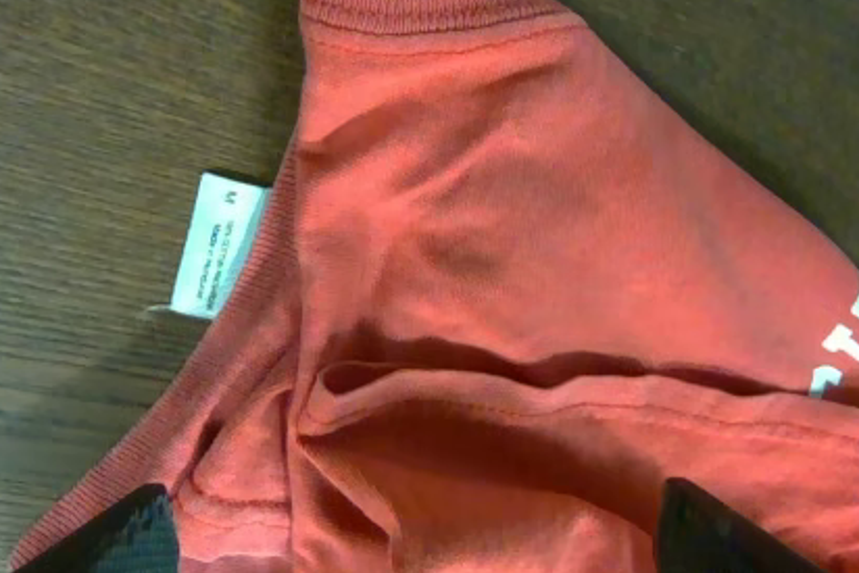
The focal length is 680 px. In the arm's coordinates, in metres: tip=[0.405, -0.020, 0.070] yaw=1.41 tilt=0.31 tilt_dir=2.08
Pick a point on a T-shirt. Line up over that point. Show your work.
T-shirt: pixel (541, 321)
Going straight down, the gripper lands at: (350, 357)
Gap right in the picture ~ 0.047 m
Gap up in the picture ~ 0.004 m
Picture right, in the arm's axes = (cos(yaw), sin(yaw)) = (cos(1.41), sin(1.41)) = (0.160, 0.987)
Picture up, in the arm's axes = (-sin(yaw), cos(yaw)) = (-0.987, 0.160)
Move = gap right * picture right + gap up * picture up = 0.047 * (0.160, 0.987) + 0.004 * (-0.987, 0.160) = (0.004, 0.047) m
New position = tip + move = (0.405, -0.020) + (0.004, 0.047) = (0.409, 0.027) m
Length of the move = sqrt(0.004**2 + 0.047**2) = 0.047 m
Lined up to begin with (within 0.02 m)? 0.047 >= 0.02, so no
